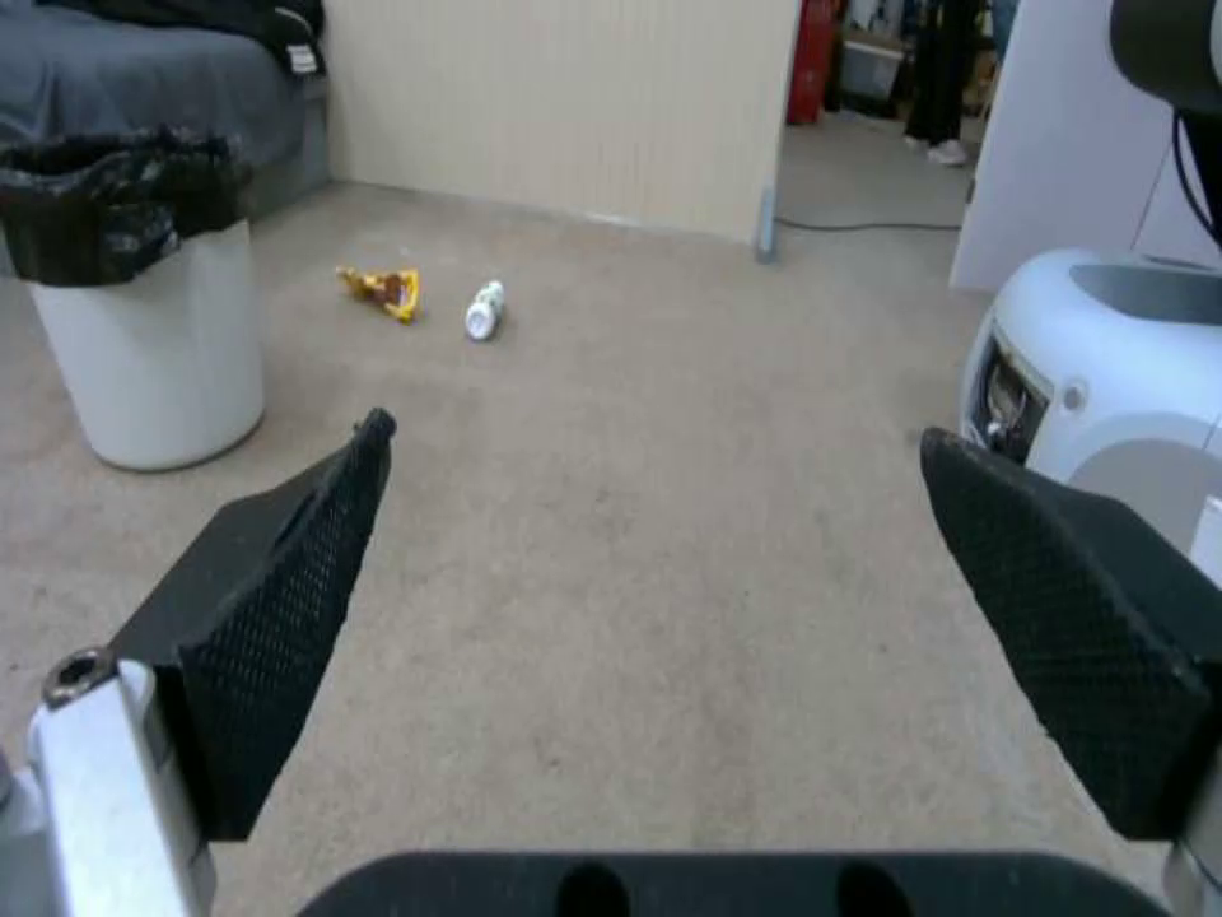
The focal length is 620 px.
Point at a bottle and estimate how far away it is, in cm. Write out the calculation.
Pixel: (485, 310)
Edge pixels: (471, 339), (500, 282)
Apparent span = sqrt((500 - 471)**2 + (339 - 282)**2) = 64 px
Actual span ~ 11.3 cm
Depth = focal length * actual span / apparent span = 620 * 11.3 / 64 = 109.5 cm
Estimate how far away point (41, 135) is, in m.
0.95
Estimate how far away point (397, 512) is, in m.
0.70
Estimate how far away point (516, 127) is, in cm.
159.8
